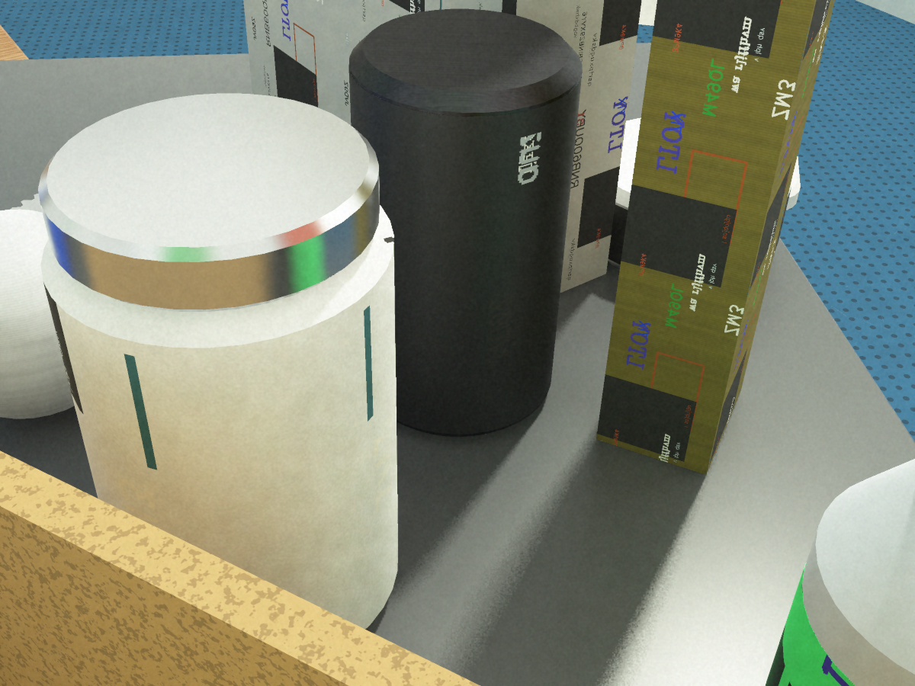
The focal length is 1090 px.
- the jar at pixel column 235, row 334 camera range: 214 mm
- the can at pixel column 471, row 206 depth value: 301 mm
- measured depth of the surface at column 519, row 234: 312 mm
